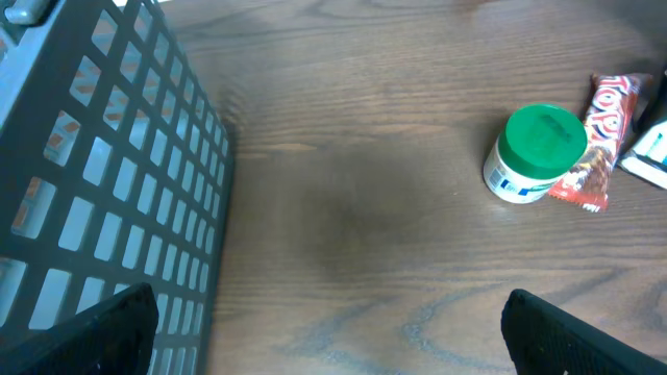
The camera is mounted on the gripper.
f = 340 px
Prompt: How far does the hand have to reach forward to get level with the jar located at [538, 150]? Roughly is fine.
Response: 20 cm

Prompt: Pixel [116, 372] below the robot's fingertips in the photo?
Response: yes

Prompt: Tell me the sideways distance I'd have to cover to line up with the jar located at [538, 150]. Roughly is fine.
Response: right: 17 cm

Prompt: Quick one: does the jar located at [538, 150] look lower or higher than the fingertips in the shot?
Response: higher

